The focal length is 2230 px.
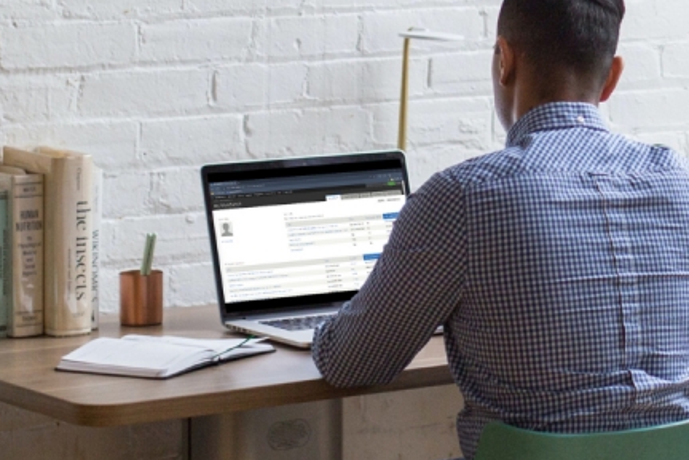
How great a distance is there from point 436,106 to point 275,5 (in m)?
0.46

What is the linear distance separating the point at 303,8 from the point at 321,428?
0.82 metres

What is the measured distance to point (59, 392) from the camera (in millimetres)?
2997

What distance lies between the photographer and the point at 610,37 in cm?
308

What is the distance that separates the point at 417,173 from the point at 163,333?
2.97 feet

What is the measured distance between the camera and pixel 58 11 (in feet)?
12.4

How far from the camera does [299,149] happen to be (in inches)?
166

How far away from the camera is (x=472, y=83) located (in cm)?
445

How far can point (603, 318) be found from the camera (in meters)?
2.82

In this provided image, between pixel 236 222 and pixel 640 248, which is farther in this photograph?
pixel 236 222

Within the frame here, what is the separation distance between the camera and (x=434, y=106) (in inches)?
173

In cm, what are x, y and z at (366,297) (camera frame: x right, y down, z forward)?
(3, 9, 298)

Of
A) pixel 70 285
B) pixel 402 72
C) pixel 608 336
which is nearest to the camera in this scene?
pixel 608 336

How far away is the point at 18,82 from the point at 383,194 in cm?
66

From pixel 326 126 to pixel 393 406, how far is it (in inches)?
25.5

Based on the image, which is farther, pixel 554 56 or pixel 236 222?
pixel 236 222

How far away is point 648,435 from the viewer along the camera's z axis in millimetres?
2710

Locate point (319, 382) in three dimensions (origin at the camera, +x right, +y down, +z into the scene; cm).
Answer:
(-3, 22, 315)

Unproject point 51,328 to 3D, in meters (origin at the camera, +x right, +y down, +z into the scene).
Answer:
(-0.47, 0.16, 3.59)

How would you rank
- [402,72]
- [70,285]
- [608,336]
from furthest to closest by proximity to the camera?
[402,72], [70,285], [608,336]

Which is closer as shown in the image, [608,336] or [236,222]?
[608,336]

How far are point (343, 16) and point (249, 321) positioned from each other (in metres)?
0.78

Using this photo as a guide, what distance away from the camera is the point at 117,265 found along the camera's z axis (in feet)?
13.1
